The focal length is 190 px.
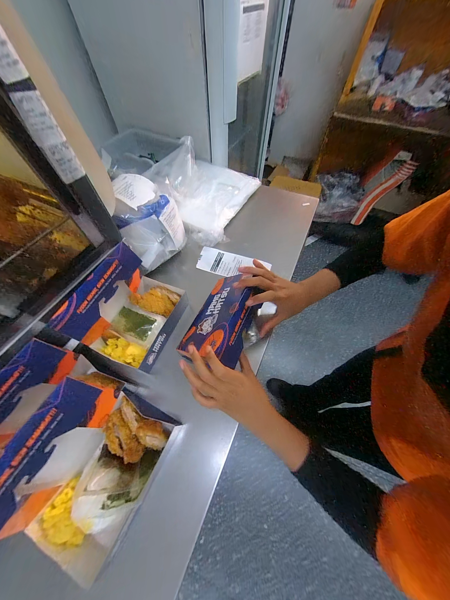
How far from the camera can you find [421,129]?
3.997 ft

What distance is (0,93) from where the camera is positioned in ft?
0.56

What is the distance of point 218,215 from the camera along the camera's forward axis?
56.7 centimetres

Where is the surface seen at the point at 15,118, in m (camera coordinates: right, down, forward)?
(-0.201, -0.175, 0.184)

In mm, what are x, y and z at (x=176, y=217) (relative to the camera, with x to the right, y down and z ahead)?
(-123, -211, 488)

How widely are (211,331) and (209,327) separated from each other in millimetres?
15

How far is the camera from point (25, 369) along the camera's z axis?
251 millimetres

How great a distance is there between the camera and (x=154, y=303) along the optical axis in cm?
39.9

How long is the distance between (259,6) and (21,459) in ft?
3.88

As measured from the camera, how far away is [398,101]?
45.03 inches

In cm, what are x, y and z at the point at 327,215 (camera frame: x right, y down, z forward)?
(84.5, -69.7, 157.8)

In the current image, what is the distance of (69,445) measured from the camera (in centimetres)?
28.8

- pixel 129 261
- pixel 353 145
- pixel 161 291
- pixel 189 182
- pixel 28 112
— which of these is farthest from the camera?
pixel 353 145

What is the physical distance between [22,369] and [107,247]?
207mm

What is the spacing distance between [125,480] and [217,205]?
0.64 metres

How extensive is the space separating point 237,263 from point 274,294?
226 mm

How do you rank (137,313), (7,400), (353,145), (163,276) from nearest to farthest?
(7,400) < (137,313) < (163,276) < (353,145)

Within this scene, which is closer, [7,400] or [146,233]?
[7,400]

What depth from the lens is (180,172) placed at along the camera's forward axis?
1.855ft

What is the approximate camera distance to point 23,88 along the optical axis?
180 millimetres

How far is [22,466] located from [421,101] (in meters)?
2.13

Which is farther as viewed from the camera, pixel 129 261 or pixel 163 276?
pixel 163 276

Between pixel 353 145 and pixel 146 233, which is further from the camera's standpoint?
pixel 353 145
